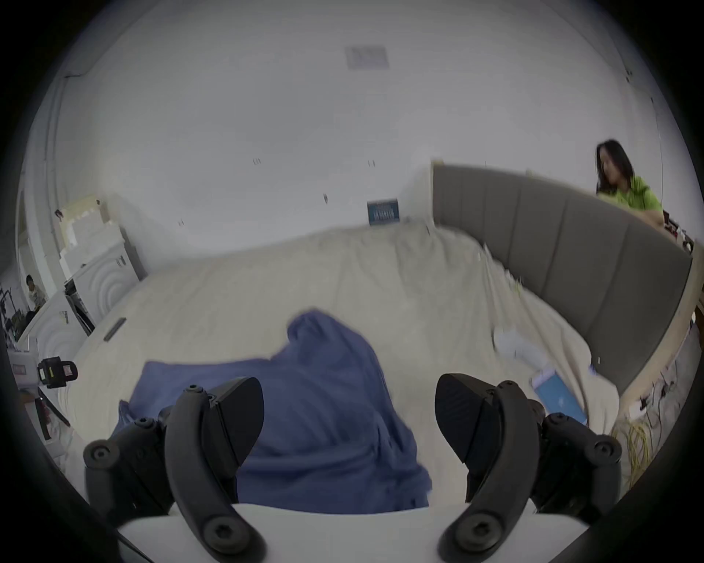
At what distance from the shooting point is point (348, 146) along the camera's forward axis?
0.949 m

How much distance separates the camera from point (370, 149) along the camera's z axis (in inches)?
37.98

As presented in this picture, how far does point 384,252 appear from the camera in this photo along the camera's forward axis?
742 millimetres

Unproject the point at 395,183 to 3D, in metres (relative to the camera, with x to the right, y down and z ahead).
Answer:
(0.240, -0.551, 1.067)

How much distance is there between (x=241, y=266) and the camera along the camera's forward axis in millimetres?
862

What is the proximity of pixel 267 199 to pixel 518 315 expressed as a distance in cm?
121.9

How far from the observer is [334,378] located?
35.4cm

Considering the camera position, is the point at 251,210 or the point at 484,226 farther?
the point at 251,210

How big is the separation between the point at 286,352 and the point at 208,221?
1125 mm

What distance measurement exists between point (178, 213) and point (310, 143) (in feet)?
3.141

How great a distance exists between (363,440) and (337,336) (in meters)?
0.224

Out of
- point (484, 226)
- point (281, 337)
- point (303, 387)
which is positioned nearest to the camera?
point (303, 387)

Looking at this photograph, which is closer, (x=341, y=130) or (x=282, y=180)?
(x=341, y=130)

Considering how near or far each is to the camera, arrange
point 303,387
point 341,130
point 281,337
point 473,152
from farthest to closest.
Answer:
1. point 473,152
2. point 341,130
3. point 281,337
4. point 303,387

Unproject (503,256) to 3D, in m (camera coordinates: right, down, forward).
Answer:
(0.460, -0.080, 0.525)

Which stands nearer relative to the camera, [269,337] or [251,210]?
[269,337]

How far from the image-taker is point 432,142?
3.110ft

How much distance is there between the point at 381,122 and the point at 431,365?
1133 millimetres

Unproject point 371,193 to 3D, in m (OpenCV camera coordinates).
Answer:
(0.106, -0.493, 1.088)

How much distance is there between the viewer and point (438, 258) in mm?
645

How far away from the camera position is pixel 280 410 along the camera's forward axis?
309 mm

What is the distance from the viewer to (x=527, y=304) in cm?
38.6

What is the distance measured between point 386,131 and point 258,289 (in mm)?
997
